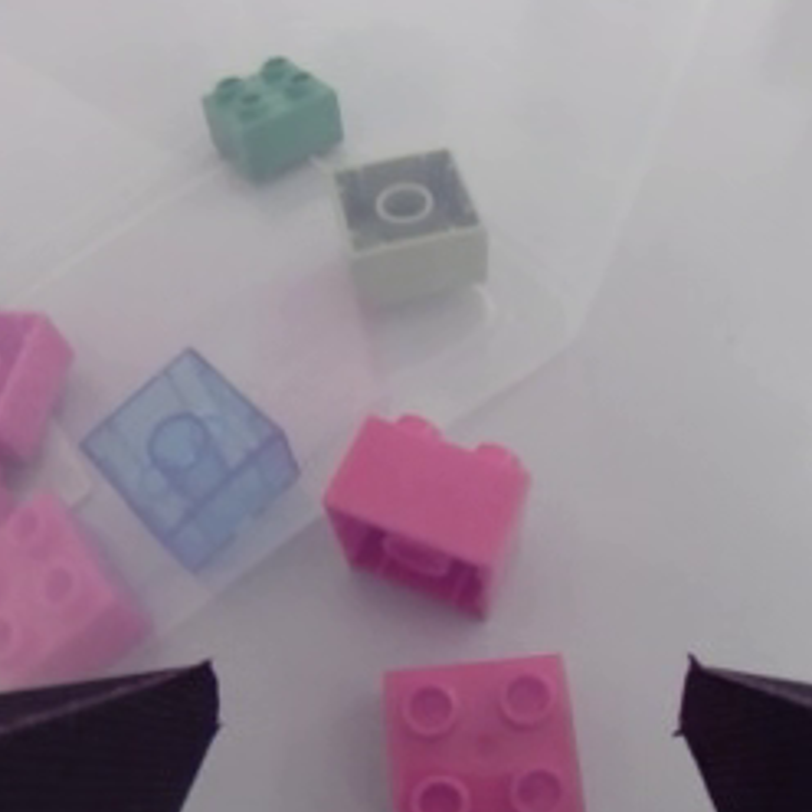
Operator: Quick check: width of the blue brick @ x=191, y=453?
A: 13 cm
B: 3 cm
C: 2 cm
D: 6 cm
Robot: B: 3 cm
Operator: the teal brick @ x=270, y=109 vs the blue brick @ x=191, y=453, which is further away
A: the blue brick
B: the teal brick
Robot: B: the teal brick
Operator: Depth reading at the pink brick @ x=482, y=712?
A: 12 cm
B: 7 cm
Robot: A: 12 cm
